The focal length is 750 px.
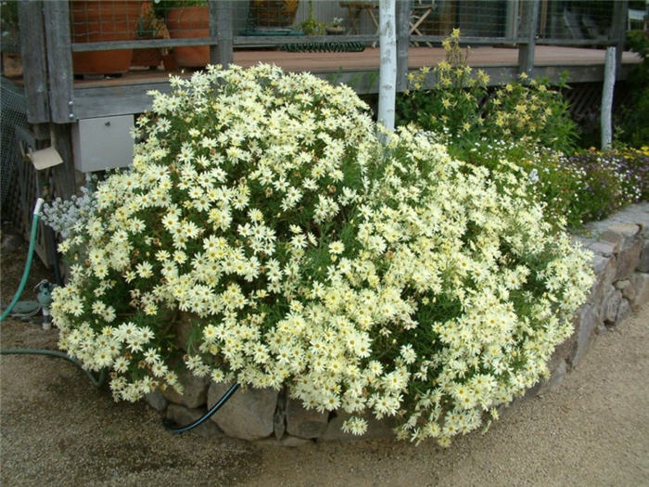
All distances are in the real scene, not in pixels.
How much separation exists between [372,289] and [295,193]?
54cm

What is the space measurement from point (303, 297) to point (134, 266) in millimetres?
809

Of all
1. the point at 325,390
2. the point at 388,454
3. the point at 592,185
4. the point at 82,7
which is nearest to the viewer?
the point at 325,390

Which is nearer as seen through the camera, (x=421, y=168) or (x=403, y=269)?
(x=403, y=269)

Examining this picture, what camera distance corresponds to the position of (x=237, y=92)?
399cm

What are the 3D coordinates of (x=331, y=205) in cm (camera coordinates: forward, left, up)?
(338, -3, 17)

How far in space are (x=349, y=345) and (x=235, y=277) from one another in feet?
2.00

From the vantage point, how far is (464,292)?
130 inches

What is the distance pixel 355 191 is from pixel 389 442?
1224mm

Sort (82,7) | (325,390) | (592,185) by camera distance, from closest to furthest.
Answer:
(325,390)
(82,7)
(592,185)

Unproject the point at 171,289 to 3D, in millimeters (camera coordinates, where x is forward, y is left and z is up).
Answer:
(3119, 637, -193)

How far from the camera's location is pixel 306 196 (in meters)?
3.53

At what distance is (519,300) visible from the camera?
368 centimetres

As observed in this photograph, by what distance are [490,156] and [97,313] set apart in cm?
290

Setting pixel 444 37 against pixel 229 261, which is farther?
pixel 444 37

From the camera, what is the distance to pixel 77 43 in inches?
182

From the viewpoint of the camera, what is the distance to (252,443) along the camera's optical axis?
3607mm

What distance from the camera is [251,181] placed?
3.40 m

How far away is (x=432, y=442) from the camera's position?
3.63 m

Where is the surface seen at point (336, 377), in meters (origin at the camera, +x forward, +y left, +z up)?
(2.98, -0.05, -0.53)

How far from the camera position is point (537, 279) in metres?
3.83

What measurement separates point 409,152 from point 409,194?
438mm

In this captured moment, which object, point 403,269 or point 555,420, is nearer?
point 403,269
